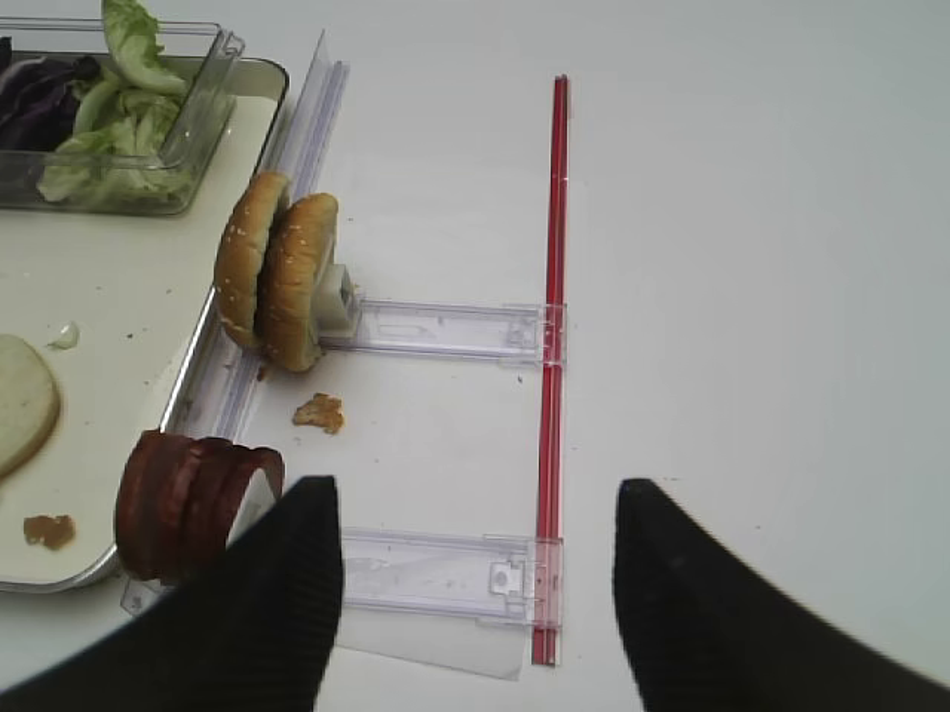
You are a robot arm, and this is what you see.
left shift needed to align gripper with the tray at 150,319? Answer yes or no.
Yes.
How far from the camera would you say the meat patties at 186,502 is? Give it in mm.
The image puts the meat patties at 186,502 at a depth of 287 mm.
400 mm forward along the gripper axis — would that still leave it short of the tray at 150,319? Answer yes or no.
No.
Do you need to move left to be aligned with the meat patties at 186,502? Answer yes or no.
Yes.
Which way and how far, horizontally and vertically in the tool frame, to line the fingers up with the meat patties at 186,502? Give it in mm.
To center the meat patties at 186,502 on the tool axis, the gripper moves 114 mm left and 93 mm down.
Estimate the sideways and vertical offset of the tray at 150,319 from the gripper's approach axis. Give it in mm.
In the tool frame, pointing the fingers straight at the tray at 150,319 calls for a shift of 181 mm left and 68 mm down.
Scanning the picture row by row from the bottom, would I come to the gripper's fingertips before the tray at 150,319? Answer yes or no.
Yes.
